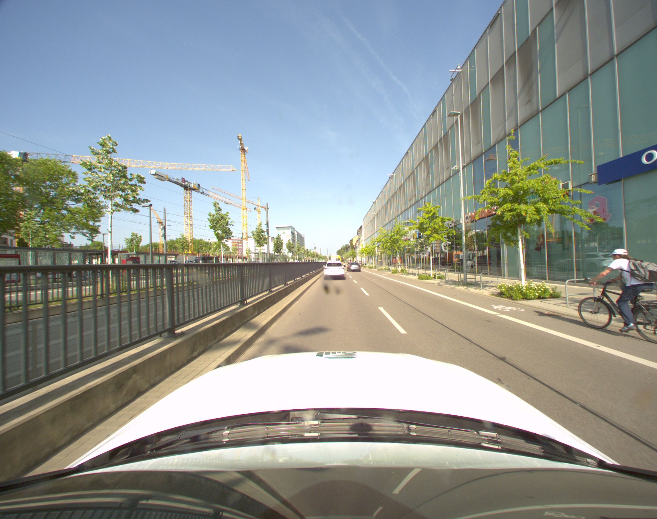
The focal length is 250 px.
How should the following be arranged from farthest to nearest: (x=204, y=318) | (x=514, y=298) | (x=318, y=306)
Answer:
(x=514, y=298), (x=318, y=306), (x=204, y=318)

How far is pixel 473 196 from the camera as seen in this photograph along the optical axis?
10.6 meters

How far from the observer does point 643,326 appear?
469cm

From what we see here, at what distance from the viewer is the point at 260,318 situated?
6000 mm

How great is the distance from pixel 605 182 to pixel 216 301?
48.5 ft

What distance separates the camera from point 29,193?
32.3 metres

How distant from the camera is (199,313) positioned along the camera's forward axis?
409cm

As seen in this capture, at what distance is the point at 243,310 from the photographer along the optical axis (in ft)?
17.7

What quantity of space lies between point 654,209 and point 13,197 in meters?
59.3

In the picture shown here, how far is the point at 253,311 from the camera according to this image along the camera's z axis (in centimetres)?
600

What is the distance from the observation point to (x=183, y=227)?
78802 millimetres

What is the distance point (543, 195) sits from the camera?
8.89 m

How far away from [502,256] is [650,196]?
810 cm

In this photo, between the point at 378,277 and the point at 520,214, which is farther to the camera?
the point at 378,277

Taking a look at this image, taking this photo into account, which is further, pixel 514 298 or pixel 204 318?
pixel 514 298

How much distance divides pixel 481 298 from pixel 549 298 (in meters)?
2.27

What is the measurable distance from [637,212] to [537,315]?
22.5 feet

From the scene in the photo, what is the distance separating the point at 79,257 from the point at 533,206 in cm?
3377

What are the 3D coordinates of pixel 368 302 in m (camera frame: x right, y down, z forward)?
(1.28, 1.61, 8.96)

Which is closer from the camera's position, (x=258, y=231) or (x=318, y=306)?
(x=318, y=306)

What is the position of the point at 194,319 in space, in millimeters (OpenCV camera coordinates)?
(-2192, 959, 3888)

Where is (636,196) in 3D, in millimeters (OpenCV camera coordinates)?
(11254, -2254, 9114)

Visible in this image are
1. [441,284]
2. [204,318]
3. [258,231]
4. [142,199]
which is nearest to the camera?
[204,318]
